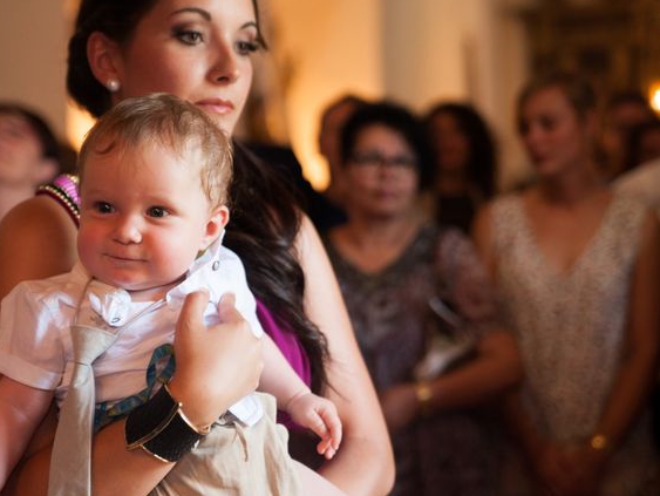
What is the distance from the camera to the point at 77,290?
1536 millimetres

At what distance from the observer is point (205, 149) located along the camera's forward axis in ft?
5.14

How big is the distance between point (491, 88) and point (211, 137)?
33.9 feet

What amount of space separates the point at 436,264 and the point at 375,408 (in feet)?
5.61

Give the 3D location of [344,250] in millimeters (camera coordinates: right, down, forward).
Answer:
(50, 8, 3810)

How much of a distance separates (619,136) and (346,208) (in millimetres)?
2001

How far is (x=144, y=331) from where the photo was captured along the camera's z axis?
1.54 meters

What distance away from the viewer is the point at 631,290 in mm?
3793

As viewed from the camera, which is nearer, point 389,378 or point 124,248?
point 124,248

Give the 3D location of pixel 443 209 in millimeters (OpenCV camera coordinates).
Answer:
(517, -176, 4849)

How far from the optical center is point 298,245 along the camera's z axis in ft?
6.55

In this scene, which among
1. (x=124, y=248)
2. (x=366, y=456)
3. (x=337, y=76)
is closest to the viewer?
(x=124, y=248)

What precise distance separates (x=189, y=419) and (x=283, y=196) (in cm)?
69

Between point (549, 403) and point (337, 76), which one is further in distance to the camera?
point (337, 76)

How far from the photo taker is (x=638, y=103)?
5.57 metres

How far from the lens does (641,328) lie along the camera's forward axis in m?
3.75

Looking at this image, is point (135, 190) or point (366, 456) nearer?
point (135, 190)

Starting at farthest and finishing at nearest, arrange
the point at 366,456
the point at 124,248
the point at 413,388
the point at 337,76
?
the point at 337,76, the point at 413,388, the point at 366,456, the point at 124,248

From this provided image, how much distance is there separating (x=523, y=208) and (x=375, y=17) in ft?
26.7

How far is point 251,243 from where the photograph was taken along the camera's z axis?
6.30ft

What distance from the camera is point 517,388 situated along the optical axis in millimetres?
3790

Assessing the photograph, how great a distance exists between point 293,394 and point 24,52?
5216 millimetres

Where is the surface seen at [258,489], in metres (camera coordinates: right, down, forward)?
(-0.10, 0.35, 1.53)
